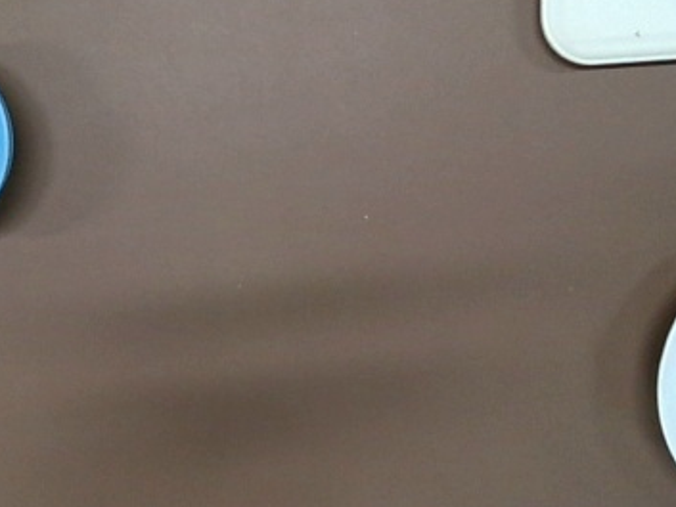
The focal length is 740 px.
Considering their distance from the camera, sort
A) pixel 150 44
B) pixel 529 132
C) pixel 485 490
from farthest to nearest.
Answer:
pixel 485 490 → pixel 529 132 → pixel 150 44

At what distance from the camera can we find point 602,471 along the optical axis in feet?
1.880

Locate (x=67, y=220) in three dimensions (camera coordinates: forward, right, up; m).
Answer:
(0.508, -0.192, 0.023)

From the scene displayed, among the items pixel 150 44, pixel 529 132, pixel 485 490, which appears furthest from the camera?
pixel 485 490

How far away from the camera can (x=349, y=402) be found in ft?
1.795

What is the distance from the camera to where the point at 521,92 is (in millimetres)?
525

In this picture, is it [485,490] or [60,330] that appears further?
[485,490]

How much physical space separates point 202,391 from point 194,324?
0.051 m

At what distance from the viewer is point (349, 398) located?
0.547 metres

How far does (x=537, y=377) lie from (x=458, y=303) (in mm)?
81

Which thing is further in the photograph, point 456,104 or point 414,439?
point 414,439

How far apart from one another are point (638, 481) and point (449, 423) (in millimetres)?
148

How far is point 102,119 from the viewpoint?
500 mm

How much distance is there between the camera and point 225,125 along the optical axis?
50.9 centimetres

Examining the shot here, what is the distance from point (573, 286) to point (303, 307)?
7.54 inches

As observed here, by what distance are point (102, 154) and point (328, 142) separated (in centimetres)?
15.8

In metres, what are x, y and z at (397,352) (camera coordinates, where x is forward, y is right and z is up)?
(0.545, 0.041, -0.072)

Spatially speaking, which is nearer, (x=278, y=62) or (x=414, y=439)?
(x=278, y=62)

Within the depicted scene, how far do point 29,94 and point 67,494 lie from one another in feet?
0.976

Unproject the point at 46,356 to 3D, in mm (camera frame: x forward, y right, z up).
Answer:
(521, -213, -76)

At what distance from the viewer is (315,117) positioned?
514 millimetres

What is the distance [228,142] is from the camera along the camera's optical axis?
0.511 metres

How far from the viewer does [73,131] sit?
0.500m
